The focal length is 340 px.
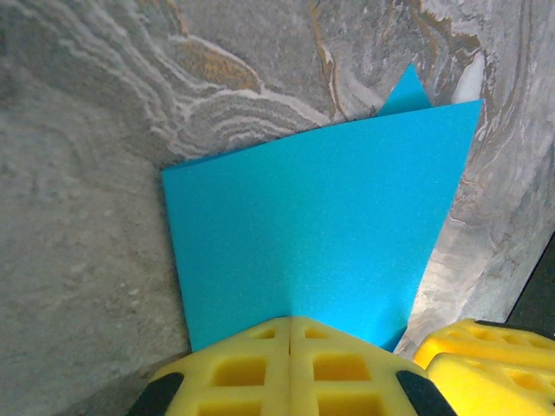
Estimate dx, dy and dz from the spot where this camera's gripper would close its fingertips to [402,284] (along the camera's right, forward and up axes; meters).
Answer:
(0.045, 0.038, 0.006)

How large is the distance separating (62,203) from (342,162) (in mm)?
57

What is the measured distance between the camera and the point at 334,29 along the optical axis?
6.6 cm

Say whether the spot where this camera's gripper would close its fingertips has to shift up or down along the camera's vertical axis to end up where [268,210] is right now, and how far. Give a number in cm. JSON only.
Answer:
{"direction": "up", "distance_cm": 3.5}

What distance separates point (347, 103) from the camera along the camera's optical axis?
0.249 feet

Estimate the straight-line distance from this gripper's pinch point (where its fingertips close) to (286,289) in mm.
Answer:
17

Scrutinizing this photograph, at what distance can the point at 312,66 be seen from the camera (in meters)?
0.07

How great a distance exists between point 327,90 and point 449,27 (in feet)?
0.16

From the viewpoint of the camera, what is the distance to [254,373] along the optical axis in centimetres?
7.3

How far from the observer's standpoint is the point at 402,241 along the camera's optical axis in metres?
0.12

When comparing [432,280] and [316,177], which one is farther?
[432,280]

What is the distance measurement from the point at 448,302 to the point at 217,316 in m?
0.16

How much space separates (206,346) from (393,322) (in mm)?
92

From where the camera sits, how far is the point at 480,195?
16.0cm

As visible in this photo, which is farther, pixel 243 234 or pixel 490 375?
pixel 490 375

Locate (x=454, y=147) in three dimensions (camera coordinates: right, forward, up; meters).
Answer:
(0.059, 0.115, 0.021)

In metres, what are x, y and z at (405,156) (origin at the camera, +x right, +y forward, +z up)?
(0.035, 0.096, 0.015)

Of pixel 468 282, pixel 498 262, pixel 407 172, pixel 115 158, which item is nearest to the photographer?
pixel 115 158

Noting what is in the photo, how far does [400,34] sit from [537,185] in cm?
20.9

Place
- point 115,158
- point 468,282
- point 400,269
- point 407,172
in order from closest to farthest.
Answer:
point 115,158 → point 407,172 → point 400,269 → point 468,282

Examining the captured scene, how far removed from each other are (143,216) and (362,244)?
65 millimetres

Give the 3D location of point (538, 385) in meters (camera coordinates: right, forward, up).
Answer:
(0.087, 0.113, -0.060)

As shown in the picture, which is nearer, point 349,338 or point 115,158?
point 115,158

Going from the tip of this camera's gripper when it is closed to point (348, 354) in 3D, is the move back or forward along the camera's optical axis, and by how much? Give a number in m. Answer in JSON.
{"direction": "back", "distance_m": 0.022}

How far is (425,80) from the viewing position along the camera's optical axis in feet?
0.30

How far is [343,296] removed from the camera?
0.10 meters

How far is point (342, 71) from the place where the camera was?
0.07 meters
